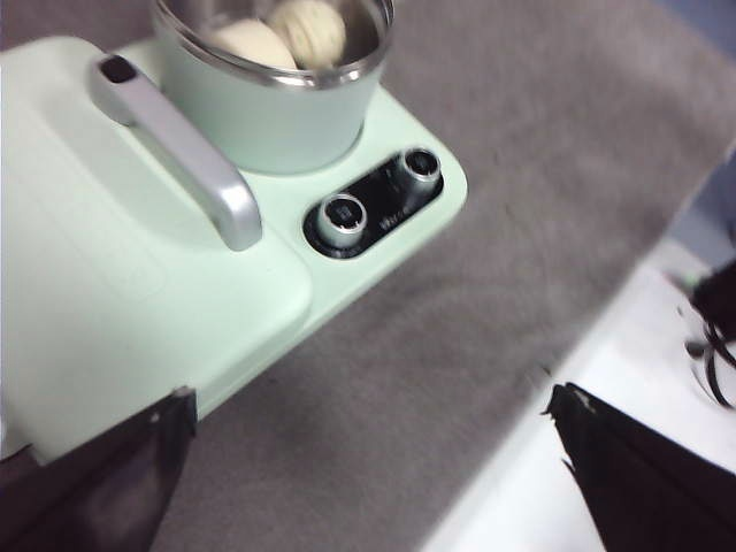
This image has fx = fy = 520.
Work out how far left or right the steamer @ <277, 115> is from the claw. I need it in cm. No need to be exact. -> Estimate: 6 centimeters left.
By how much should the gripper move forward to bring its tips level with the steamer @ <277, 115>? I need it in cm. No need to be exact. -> About 24 centimeters, forward only.
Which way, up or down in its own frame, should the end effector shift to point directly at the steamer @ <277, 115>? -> Move the gripper up.
